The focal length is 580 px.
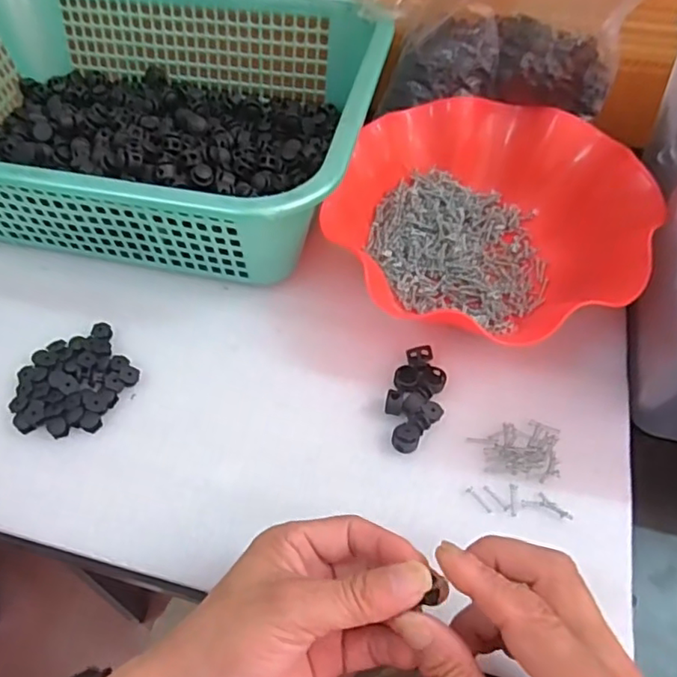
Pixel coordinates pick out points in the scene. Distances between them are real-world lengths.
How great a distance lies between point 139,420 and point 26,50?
43.7cm

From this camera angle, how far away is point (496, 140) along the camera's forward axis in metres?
0.50

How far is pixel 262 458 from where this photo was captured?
369 mm

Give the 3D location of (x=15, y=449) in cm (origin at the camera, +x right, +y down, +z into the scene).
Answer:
(-21.6, 7.4, 36.4)

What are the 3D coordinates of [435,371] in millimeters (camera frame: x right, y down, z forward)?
(65, 25, 408)

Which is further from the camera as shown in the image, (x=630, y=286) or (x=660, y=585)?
(x=630, y=286)

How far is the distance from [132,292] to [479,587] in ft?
1.11

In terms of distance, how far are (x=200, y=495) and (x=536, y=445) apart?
8.45 inches

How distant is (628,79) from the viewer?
1.830 feet

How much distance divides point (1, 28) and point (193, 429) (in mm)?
461

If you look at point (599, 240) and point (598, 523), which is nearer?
point (598, 523)

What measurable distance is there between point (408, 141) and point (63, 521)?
0.39m

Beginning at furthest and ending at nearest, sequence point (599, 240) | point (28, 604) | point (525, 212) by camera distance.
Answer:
point (28, 604) > point (525, 212) > point (599, 240)

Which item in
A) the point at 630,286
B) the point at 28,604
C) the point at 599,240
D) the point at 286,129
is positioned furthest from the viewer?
the point at 28,604

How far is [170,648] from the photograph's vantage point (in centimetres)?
23.5

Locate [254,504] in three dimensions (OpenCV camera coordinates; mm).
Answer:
(-52, 104, 348)

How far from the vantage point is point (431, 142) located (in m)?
0.51

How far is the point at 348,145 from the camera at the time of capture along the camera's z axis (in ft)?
1.32

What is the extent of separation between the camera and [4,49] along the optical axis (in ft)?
1.90

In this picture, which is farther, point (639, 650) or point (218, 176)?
point (218, 176)

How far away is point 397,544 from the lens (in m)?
0.27

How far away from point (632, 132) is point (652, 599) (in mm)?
409

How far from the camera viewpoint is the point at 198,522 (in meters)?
0.34
